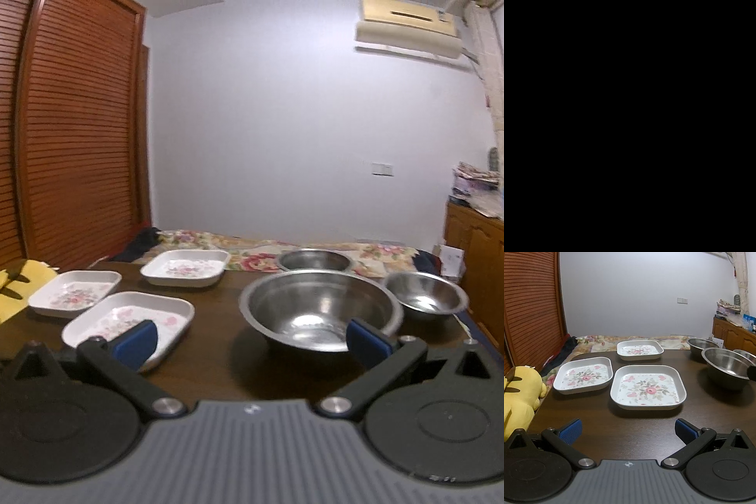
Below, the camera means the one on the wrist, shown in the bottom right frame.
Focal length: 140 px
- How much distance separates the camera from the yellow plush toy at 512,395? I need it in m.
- The yellow plush toy at 512,395 sits about 0.482 m away.
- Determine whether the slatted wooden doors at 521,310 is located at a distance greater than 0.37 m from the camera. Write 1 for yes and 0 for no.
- 1
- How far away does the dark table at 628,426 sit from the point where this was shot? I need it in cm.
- 23.4 cm or so.
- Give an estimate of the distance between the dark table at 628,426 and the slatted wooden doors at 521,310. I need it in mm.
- They're about 935 mm apart.
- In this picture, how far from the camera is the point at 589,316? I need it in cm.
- Roughly 208.0 cm from the viewpoint.
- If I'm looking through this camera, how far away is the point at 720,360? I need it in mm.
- Close to 376 mm.
